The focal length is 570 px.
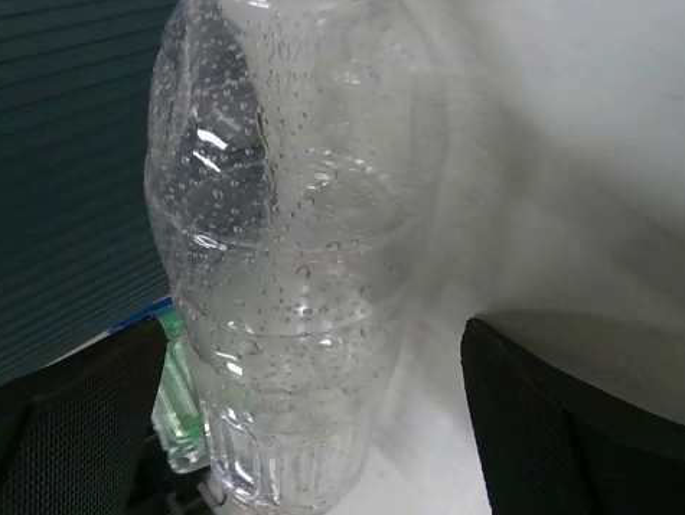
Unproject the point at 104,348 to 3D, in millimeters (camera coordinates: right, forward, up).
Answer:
(-47, 112, -18)

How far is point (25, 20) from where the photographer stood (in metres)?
0.15

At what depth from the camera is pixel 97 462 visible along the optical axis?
0.10 metres

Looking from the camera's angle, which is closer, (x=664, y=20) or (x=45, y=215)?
(x=664, y=20)

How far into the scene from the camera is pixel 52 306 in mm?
176

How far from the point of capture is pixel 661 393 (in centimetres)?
10.6

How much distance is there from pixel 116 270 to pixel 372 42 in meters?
0.12

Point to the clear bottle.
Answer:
[287, 266]

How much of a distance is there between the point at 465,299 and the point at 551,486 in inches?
2.51

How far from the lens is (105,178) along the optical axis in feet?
0.55

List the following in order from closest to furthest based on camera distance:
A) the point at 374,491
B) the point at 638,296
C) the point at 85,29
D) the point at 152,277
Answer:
the point at 638,296 < the point at 85,29 < the point at 152,277 < the point at 374,491

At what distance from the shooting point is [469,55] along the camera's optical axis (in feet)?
0.36

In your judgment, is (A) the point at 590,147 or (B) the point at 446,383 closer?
(A) the point at 590,147

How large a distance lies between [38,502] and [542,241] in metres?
0.10

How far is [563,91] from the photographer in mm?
96

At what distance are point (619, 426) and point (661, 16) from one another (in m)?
0.06

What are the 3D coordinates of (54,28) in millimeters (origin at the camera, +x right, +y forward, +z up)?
(-79, 152, 63)

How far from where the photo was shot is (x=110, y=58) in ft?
0.52
